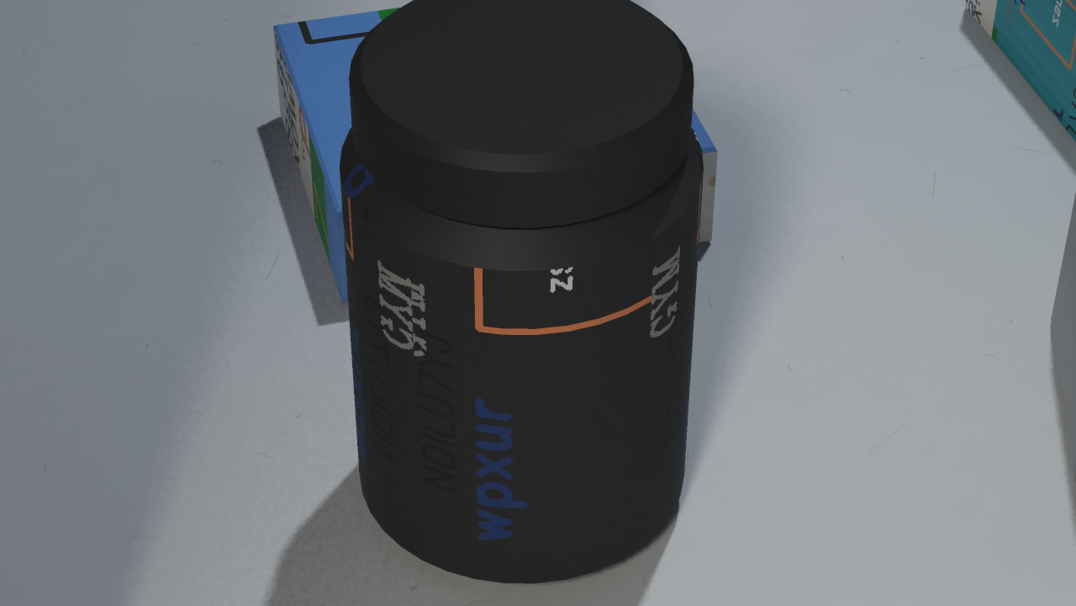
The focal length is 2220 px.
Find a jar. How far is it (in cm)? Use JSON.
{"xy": [521, 280], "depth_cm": 36.4}
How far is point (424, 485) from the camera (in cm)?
40.0
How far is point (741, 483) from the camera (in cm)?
43.8
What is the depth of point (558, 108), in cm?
36.3
